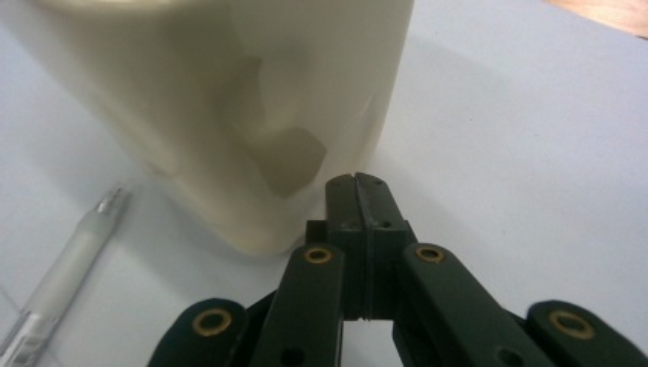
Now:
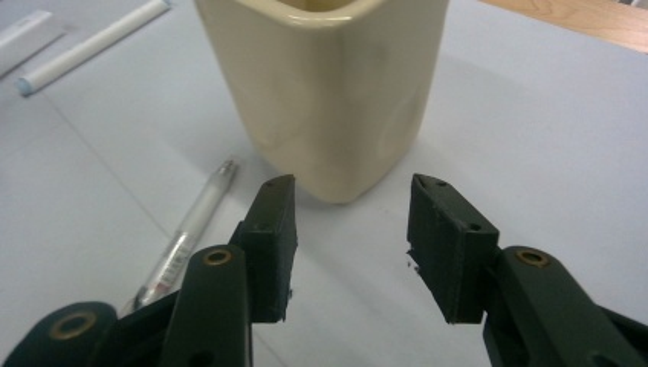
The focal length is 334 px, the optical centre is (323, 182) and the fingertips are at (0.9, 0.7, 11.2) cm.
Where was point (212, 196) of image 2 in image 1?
[84, 249]
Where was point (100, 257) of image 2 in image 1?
out of view
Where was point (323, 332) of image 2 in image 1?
out of view
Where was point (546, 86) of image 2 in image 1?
[532, 78]
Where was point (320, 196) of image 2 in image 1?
[237, 247]
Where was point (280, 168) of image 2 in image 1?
[181, 204]
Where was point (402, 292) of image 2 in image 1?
out of view
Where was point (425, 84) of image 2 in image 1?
[384, 88]
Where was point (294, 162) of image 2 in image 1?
[190, 203]
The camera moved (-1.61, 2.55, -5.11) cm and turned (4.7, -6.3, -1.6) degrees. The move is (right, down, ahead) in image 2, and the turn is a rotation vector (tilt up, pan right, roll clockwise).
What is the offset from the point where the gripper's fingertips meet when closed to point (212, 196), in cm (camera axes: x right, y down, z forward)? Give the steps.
Same point in image 1: (84, 249)
Lens distortion: small
With the camera's turn undone = (84, 249) rotated by (-4.7, 6.3, 1.6) degrees = (130, 266)
Shift in x = 130 - 212 = -82 px
Pixels from centre = 130 - 323 = -193 px
Depth = (focal length × move right - pixels from centre × move ahead) / shift = (334 × (-1.61) - (-193) × (-5.11)) / (-82) = (-537.74 - 986.23) / (-82) = -1523.97 / (-82) = 18.6 cm
Right of the camera = (x - centre x) × depth / focal length = (212 - 323) × 18.6 / 334 = -6.2 cm
Down from the camera = (y - centre y) × depth / focal length = (196 - 182) × 18.6 / 334 = 0.8 cm
Offset = (right, down, depth) - fingertips = (-6.2, 0.8, 18.6) - (0.9, 0.7, 11.2) = (-7.1, 0.1, 7.4) cm
Between the fingers? no
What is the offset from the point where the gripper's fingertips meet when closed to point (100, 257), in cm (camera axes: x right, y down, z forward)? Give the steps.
Same point in image 1: out of view, so can't triangulate
Depth ≈ 17.7 cm
Right of the camera ≈ -12.0 cm
Down from the camera ≈ 4.0 cm
Offset = (right, down, depth) - fingertips = (-12.0, 4.0, 17.7) - (0.9, 0.7, 11.2) = (-12.9, 3.3, 6.5) cm
Between the fingers? no
